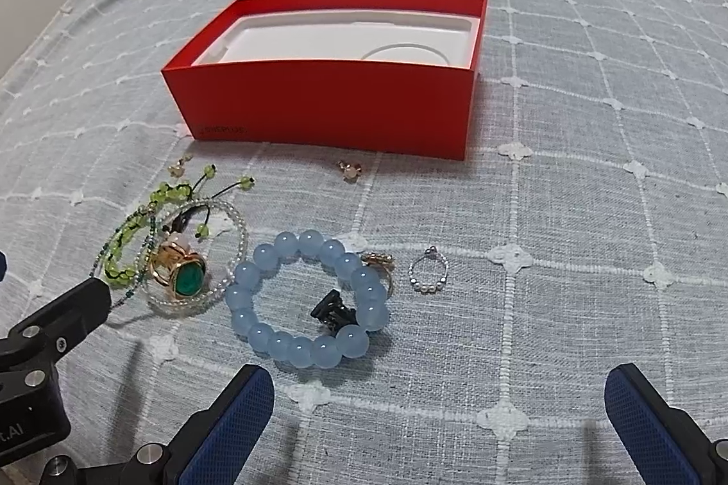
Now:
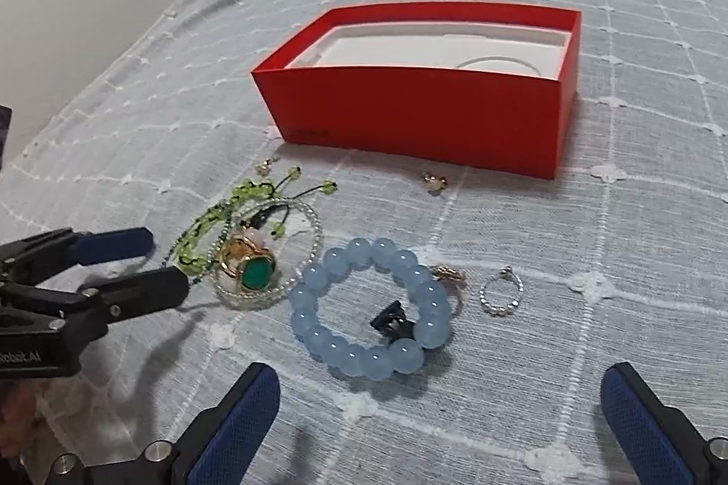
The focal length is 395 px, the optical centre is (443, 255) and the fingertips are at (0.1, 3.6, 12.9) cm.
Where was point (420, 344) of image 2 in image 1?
[364, 328]
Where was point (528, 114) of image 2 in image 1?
[440, 101]
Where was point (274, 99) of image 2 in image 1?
[184, 97]
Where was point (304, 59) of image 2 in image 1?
[212, 53]
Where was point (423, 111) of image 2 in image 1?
[336, 102]
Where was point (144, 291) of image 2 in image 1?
[79, 314]
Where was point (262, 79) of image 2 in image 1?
[172, 77]
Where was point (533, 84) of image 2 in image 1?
[446, 74]
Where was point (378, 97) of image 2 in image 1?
[291, 90]
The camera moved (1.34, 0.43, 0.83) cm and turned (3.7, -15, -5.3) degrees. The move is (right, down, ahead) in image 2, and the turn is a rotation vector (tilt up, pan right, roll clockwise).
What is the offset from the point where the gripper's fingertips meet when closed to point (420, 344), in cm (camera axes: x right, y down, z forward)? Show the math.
Match in image 1: (364, 328)
Lens distortion: small
Corrected for the turn = (364, 328) rotated by (-3.7, 15, 5.3) degrees = (460, 350)
Shift in x = 460 - 420 = 40 px
Pixels from centre = 460 - 443 = 17 px
Depth = (focal length * move right - pixels from centre * move ahead) / shift = (395 * 1.34 - 17 * 0.83) / 40 = (529.3 - 14.11) / 40 = 515.19 / 40 = 12.9 cm
Right of the camera = (x - centre x) * depth / focal length = (420 - 443) * 12.9 / 395 = -0.8 cm
Down from the camera = (y - centre y) * depth / focal length = (344 - 255) * 12.9 / 395 = 2.9 cm
From the fingertips = (right, down, depth) - fingertips = (-0.8, 2.9, 12.9) - (0.1, 3.6, 12.9) = (-0.9, -0.7, 0.0) cm
Between the fingers? yes
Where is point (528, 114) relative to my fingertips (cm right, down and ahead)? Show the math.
Match in image 1: (440, 101)
Lens distortion: too large to triangulate
Depth by eye ≈ 16.7 cm
Right of the camera ≈ 3.8 cm
Down from the camera ≈ -6.4 cm
From the fingertips = (right, down, depth) - fingertips = (3.8, -6.4, 16.7) - (0.1, 3.6, 12.9) = (3.7, -10.0, 3.8) cm
Between the fingers? no
